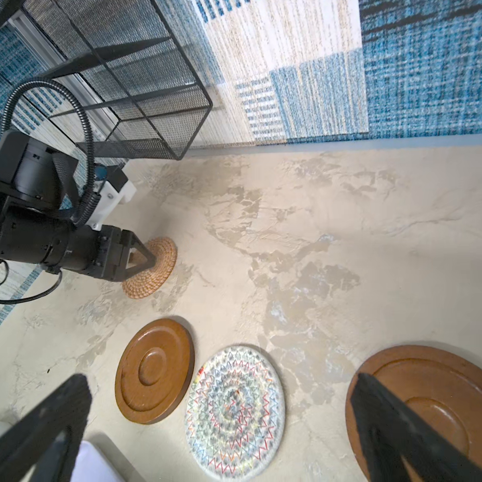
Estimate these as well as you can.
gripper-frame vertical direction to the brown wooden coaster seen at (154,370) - Down.
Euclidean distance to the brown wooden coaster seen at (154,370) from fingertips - 267mm.
